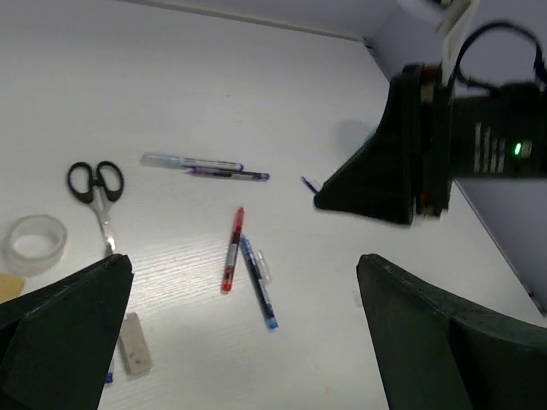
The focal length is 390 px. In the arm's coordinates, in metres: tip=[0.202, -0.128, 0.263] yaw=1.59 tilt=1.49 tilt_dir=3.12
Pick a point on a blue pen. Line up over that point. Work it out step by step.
Blue pen: at (258, 284)
Where the gripper would land: (124, 386)
Gap right in the image ≈ 0.130 m
Gap up in the image ≈ 0.121 m
Image right, in the arm's axes = (cos(yaw), sin(yaw)) = (cos(1.59), sin(1.59)) = (-0.019, 1.000)
Image up, in the arm's axes = (-sin(yaw), cos(yaw)) = (-1.000, -0.019)
Move = gap right * image right + gap up * image up = 0.130 * (-0.019, 1.000) + 0.121 * (-1.000, -0.019) = (-0.123, 0.128) m
Goal = tip + move = (0.202, -0.128) + (-0.123, 0.128) = (0.079, 0.000) m
Length of the move = sqrt((-0.123)^2 + 0.128^2) = 0.178 m
Lined up before moving (within 0.02 m)? 0.178 >= 0.02, so no
